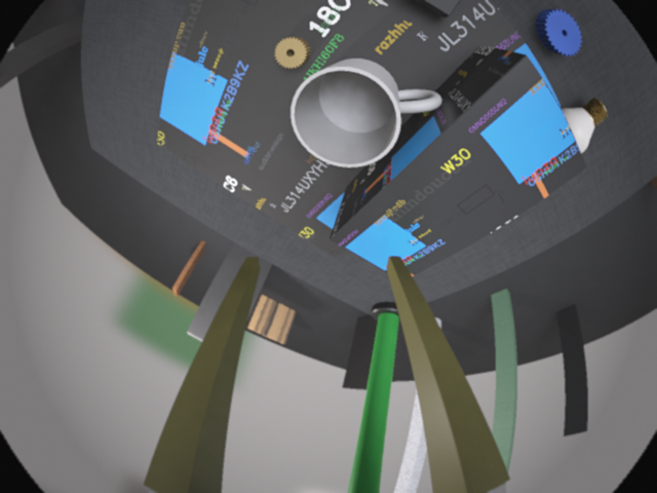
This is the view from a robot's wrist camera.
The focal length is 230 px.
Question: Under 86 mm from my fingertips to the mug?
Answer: No

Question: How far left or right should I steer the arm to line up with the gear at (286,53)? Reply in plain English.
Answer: The sideways correction needed to align the end effector with the gear at (286,53) is 35 mm left.

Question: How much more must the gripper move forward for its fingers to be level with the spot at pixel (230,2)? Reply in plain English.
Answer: Depth-wise, along the approach, the spot at pixel (230,2) lies in front of the fingers by 163 mm.

